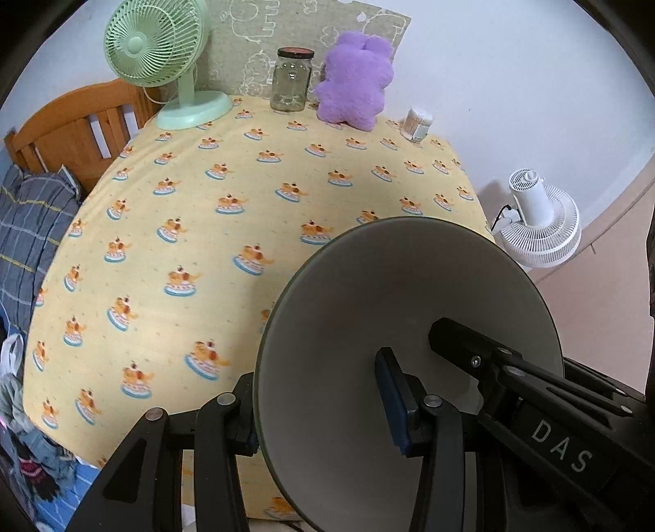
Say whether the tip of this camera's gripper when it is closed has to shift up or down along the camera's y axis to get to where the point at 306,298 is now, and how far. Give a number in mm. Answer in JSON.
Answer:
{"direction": "up", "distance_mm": 31}

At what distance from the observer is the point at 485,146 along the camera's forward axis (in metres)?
0.531

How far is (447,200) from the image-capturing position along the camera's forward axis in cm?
39.4

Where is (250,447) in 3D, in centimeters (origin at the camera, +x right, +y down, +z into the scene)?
(-2.4, 4.9, 6.2)

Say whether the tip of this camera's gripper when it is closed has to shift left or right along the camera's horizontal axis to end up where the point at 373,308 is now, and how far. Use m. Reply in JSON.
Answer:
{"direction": "right", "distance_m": 0.020}

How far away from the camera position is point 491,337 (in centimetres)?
10.7

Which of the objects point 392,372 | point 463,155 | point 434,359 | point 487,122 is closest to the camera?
point 392,372

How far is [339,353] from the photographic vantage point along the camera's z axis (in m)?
0.109

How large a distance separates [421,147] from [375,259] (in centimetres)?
50.5

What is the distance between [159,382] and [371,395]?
0.659 feet

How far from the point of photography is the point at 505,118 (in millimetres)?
431

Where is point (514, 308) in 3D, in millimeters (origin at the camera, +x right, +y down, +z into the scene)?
(87, 11, 96)

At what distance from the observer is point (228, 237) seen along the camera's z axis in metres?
0.269

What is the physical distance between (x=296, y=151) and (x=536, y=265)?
2.177 ft

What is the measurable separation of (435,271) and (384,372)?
0.167 ft

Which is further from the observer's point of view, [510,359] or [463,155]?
[463,155]

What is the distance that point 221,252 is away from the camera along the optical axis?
0.259m

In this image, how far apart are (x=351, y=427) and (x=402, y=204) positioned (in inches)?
13.05

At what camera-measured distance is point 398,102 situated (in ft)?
1.527

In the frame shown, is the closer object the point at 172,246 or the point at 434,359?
the point at 434,359

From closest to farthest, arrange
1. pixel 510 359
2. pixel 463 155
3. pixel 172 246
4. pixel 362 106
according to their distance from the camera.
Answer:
pixel 510 359 < pixel 172 246 < pixel 362 106 < pixel 463 155

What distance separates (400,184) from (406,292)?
32.3cm

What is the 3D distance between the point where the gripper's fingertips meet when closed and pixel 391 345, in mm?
33

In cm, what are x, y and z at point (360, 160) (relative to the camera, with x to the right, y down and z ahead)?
(5.1, -21.1, 38.5)

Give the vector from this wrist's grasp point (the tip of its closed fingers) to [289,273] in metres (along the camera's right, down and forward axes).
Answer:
(-0.044, -0.048, 0.135)

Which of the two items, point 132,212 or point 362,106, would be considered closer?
point 132,212

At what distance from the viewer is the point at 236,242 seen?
26.9cm
